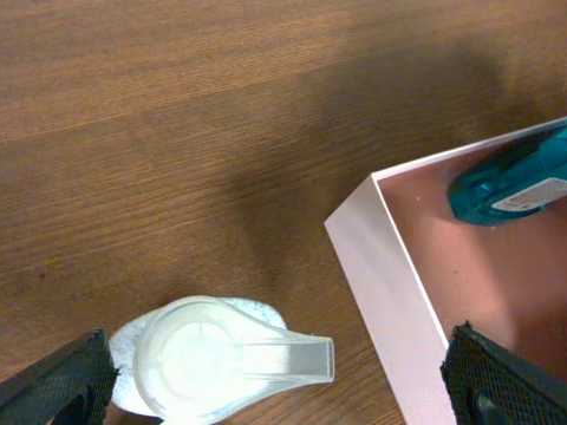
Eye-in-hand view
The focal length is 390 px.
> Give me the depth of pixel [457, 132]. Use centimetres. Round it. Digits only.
37
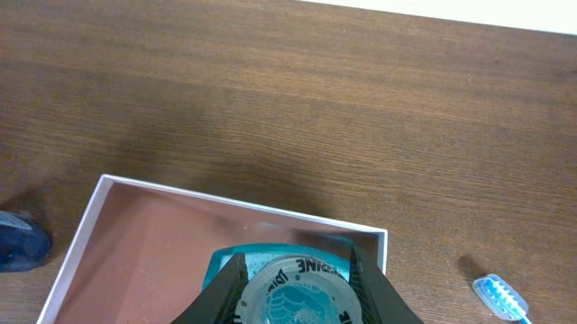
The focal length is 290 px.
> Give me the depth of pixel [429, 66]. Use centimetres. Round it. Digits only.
35
